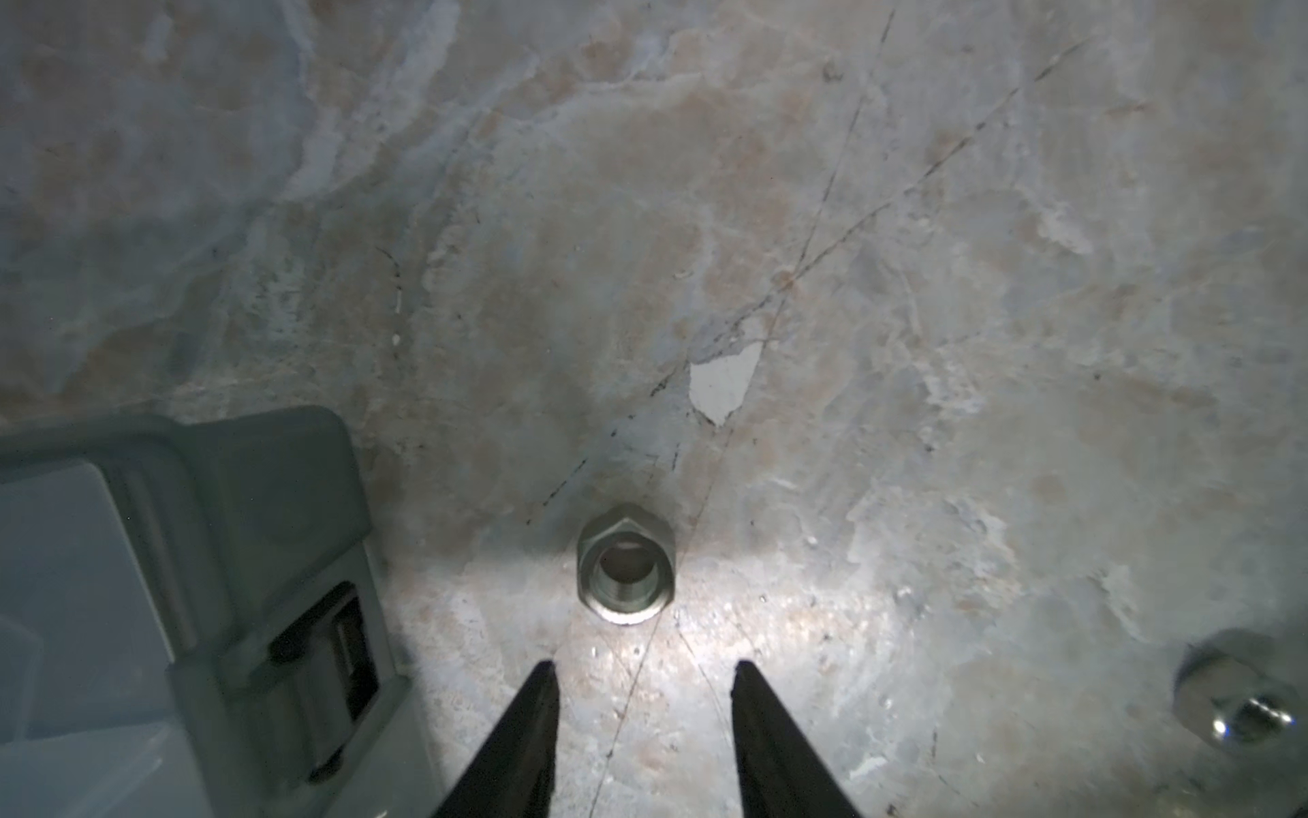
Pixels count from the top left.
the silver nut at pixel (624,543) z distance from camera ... 11 centimetres
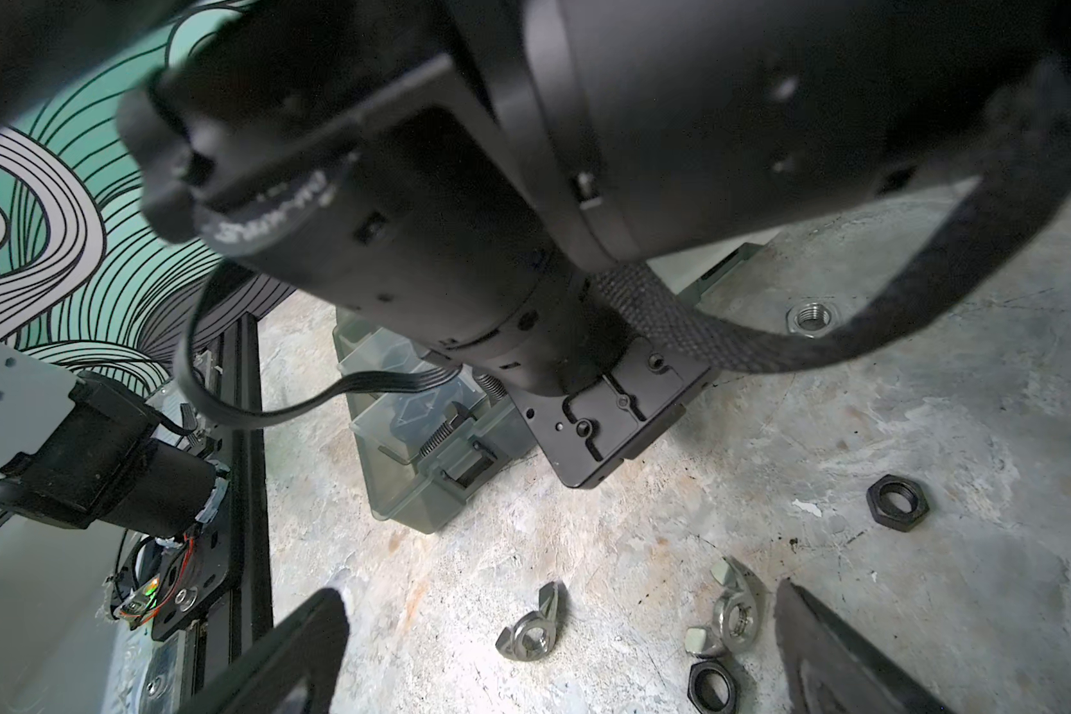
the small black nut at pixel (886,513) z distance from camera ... 17 centimetres
